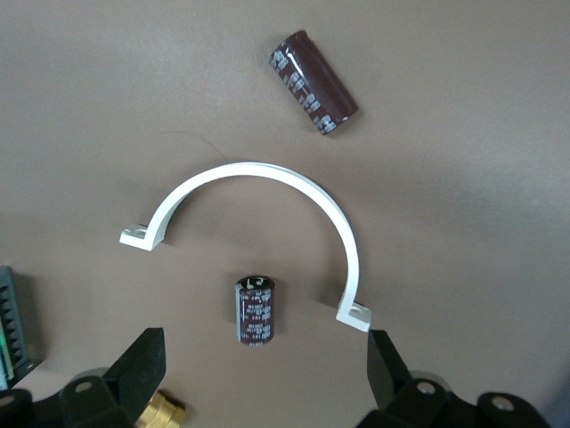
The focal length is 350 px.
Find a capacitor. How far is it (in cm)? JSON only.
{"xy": [254, 308], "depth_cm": 25.7}
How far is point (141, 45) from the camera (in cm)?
24.2
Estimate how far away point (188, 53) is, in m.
0.241
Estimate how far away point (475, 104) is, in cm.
23.5
